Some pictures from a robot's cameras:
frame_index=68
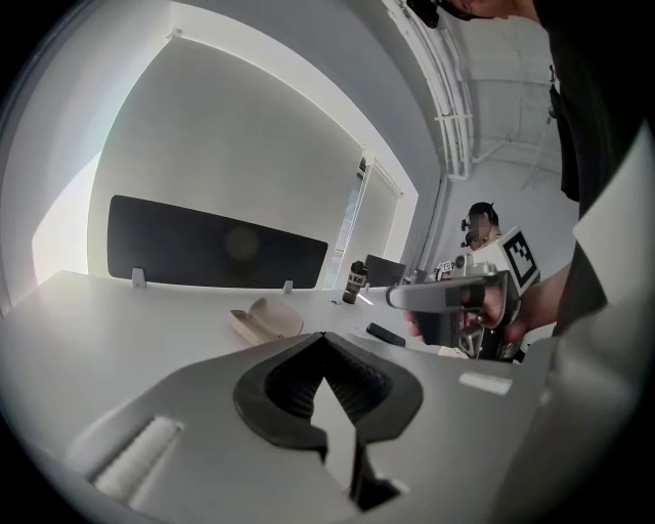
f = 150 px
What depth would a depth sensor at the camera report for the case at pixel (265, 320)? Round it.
about 40 cm

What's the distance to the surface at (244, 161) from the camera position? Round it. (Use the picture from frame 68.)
about 53 cm

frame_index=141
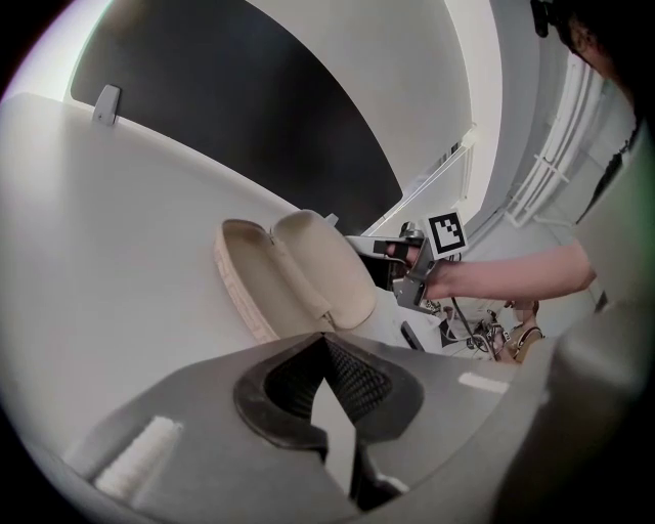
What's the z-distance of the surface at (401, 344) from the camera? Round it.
about 33 cm

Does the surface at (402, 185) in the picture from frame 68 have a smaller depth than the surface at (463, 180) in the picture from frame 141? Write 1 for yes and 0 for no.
0

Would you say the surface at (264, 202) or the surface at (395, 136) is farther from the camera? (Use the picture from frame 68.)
the surface at (395, 136)

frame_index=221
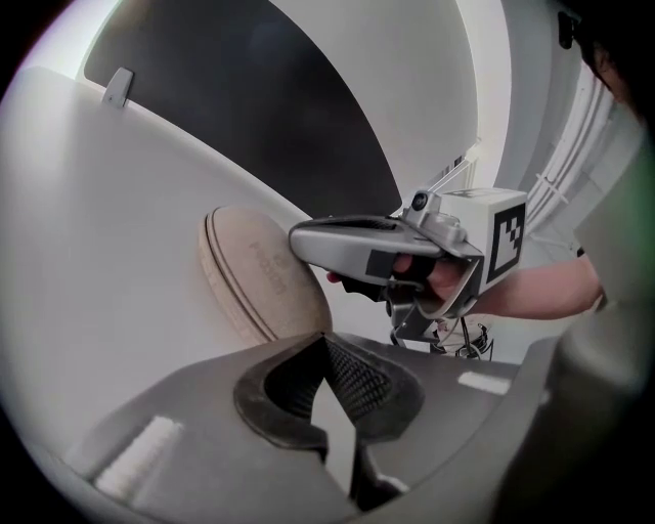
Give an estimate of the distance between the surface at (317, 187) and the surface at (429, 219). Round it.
about 28 cm

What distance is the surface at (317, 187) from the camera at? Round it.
about 33 cm

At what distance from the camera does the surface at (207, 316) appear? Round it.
about 10 cm

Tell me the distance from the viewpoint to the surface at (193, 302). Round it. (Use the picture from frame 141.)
about 10 cm

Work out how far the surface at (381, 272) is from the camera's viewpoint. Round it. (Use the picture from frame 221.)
about 10 cm

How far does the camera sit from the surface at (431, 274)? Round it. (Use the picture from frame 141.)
about 21 cm

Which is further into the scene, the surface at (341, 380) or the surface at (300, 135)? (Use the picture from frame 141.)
the surface at (300, 135)

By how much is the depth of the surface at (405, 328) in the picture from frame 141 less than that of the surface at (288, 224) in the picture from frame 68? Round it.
38 cm

